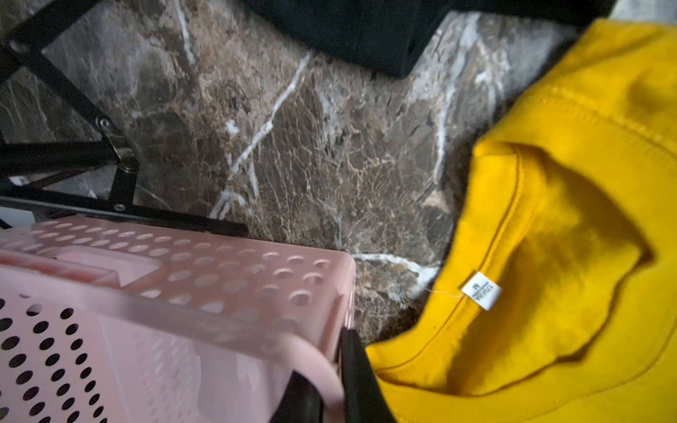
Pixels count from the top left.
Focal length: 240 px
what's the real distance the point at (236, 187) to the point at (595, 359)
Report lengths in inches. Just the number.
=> 7.9
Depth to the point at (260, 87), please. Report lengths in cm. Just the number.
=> 13.3
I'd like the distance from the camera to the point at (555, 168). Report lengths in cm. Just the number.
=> 10.0
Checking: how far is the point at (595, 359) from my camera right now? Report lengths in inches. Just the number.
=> 4.1
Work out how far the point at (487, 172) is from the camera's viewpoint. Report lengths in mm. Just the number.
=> 106
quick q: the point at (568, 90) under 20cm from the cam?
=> Yes.
